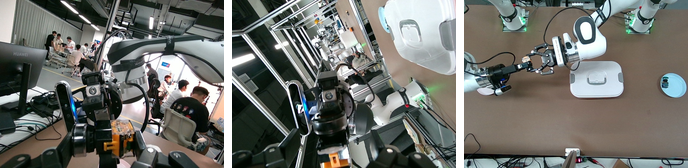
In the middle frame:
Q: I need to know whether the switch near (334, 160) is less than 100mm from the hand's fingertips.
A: yep
